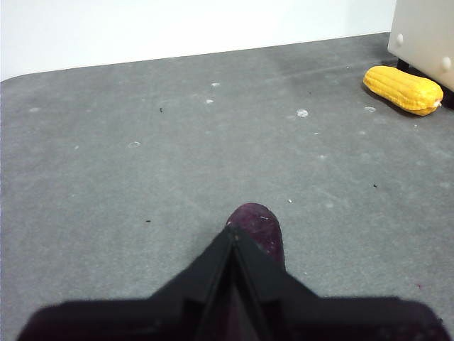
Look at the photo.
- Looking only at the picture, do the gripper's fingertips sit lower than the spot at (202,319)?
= No.
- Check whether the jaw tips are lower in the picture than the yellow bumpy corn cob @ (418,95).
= Yes.
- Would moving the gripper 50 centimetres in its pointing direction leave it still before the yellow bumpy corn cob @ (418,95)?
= No.
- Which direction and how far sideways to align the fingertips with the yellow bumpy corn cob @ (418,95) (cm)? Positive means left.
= -22.6
